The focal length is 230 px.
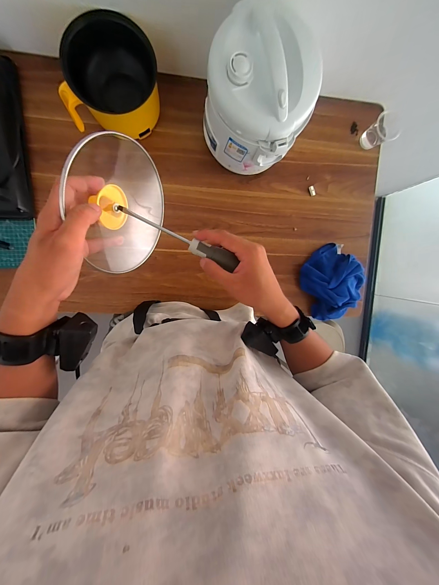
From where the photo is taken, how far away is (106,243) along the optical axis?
11.65 inches

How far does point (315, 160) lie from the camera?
638 mm

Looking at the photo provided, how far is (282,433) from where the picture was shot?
0.218 metres

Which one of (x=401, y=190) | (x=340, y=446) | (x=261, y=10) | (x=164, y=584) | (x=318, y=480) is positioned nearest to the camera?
(x=164, y=584)

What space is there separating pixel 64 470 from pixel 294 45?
65.8 centimetres

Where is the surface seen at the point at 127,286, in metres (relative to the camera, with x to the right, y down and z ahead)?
(-0.247, -0.015, 0.614)

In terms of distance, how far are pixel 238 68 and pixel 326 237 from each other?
1.531ft

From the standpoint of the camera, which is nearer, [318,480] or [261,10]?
[318,480]

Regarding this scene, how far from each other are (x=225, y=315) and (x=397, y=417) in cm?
36.3

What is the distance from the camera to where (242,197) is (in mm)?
618

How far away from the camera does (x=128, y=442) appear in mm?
208

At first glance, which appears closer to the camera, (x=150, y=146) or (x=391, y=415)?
(x=391, y=415)

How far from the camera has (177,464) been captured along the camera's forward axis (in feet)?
0.618

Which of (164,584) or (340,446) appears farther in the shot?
(340,446)

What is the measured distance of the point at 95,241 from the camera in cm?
29.0

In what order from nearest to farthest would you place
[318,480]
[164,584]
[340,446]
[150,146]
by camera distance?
[164,584] < [318,480] < [340,446] < [150,146]

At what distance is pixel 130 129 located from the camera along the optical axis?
0.538m

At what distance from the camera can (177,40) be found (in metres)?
0.551

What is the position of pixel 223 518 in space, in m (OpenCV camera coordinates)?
(0.003, 0.155, 0.157)

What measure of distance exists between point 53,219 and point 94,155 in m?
0.513

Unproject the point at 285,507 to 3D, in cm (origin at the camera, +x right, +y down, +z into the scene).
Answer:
(4.9, 15.8, 16.8)

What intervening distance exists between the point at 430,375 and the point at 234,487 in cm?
138.8

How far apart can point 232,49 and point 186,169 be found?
26.5 centimetres
